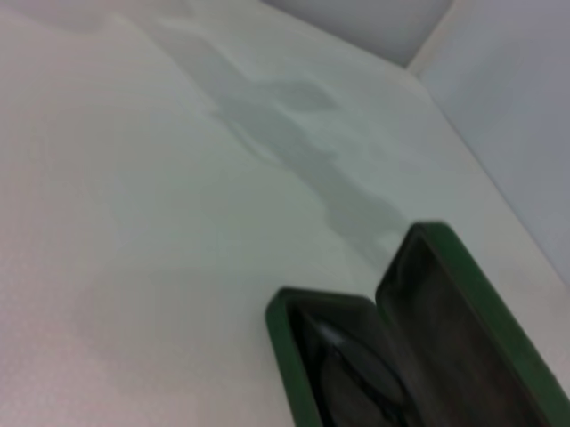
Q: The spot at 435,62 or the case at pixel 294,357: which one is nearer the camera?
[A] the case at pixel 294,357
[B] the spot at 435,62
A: A
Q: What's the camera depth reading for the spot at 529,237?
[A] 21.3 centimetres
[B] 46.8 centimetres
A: B
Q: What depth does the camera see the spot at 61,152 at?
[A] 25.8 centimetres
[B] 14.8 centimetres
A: A
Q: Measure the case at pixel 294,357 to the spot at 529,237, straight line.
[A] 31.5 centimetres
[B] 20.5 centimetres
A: A
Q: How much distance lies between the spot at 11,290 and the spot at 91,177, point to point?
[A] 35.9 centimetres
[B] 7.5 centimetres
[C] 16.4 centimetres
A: B
